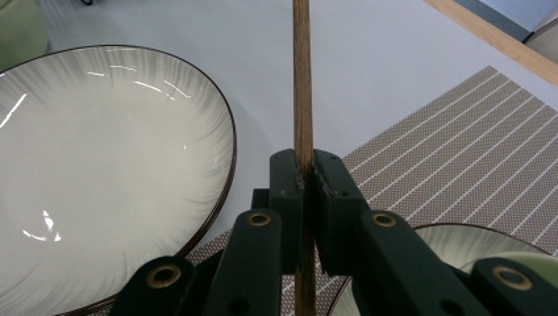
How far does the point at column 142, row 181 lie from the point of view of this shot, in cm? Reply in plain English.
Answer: From where the picture was taken, the point at column 142, row 181 is about 19.0 centimeters away.
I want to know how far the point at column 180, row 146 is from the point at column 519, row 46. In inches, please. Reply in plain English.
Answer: The actual distance between the point at column 180, row 146 and the point at column 519, row 46 is close to 16.5 inches.
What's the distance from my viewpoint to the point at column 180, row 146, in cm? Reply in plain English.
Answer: From the viewpoint of this photo, the point at column 180, row 146 is 20.2 centimeters away.
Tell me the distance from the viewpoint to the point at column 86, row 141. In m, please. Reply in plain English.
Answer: The point at column 86, row 141 has a depth from the camera of 0.202 meters.
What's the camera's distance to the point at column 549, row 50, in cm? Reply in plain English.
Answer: From where the picture was taken, the point at column 549, row 50 is about 138.1 centimeters away.
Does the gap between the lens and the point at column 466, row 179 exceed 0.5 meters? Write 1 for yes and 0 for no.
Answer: 0
